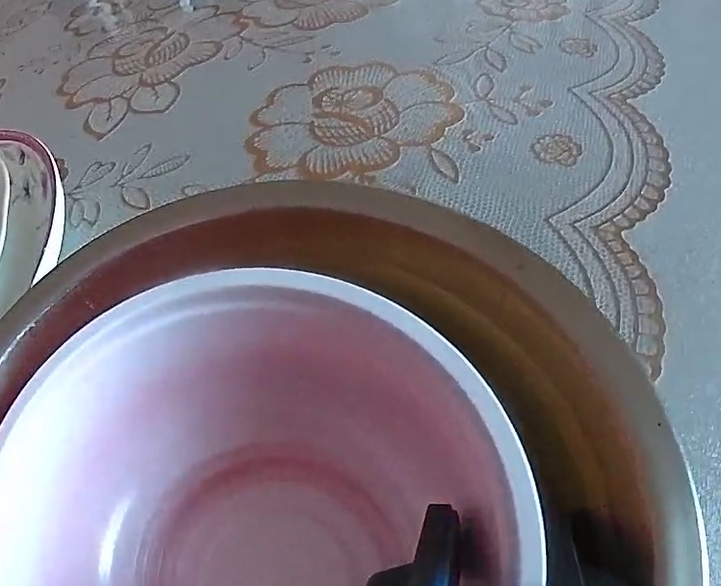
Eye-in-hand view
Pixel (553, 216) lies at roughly 20 cm from the camera.
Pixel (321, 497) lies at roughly 13 cm from the camera.
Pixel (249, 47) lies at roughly 30 cm from the camera.
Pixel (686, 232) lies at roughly 19 cm from the camera.
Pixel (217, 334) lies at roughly 13 cm from the camera.
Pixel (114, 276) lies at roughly 14 cm from the camera.
